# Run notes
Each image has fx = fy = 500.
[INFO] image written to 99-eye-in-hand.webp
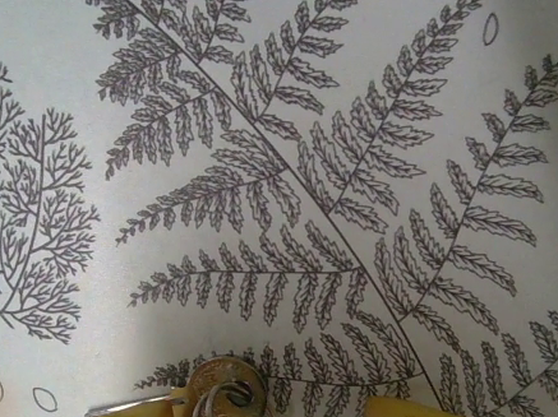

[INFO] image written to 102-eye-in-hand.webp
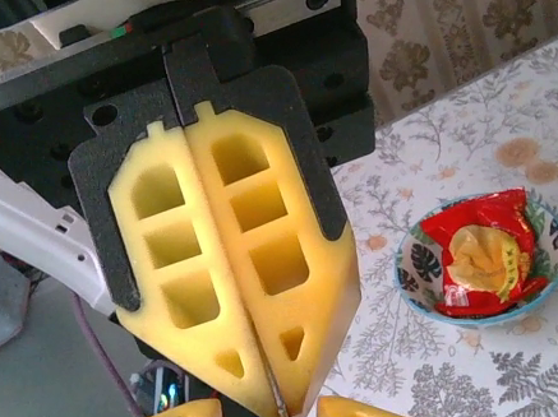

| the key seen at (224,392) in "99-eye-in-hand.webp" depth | 9.7 cm |
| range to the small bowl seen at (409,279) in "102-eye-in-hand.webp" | 39.8 cm |
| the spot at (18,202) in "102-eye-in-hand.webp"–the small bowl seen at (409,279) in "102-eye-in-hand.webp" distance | 30.7 cm |
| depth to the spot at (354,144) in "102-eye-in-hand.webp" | 16.0 cm |
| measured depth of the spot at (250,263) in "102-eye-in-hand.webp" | 9.9 cm |
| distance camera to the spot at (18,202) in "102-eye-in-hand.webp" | 36.6 cm |
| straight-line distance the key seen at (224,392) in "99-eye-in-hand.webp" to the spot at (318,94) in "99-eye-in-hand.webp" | 6.0 cm |
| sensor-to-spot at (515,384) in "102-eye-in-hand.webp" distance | 34.9 cm |
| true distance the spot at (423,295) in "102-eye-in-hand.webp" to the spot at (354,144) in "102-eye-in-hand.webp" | 26.6 cm |
